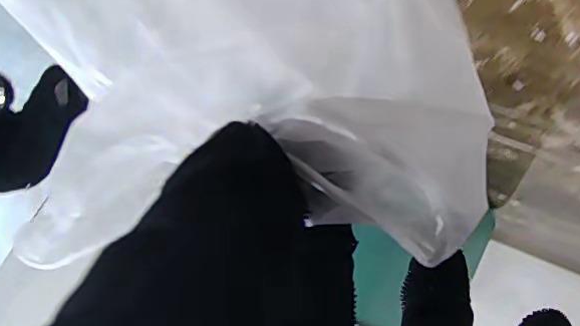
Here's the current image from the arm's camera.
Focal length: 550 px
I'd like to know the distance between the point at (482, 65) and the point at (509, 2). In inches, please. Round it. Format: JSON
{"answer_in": 2}
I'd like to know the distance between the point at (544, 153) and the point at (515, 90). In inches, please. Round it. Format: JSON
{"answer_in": 3}
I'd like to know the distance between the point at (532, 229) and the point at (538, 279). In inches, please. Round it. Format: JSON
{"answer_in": 6}
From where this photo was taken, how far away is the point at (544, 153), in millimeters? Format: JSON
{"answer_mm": 303}
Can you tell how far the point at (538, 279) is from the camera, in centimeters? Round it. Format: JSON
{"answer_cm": 61}
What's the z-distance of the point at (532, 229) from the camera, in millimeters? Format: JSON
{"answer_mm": 481}
